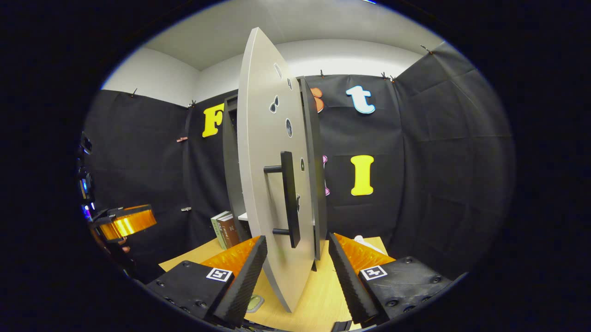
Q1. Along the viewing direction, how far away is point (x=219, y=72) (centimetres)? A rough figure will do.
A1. 101 cm

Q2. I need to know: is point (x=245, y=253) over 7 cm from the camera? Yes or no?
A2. yes

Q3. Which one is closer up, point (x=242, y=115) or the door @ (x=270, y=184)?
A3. point (x=242, y=115)

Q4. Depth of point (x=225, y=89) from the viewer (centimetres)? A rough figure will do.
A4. 100 cm

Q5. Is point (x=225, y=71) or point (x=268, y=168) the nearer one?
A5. point (x=268, y=168)

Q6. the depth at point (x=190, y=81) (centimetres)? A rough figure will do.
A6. 99 cm

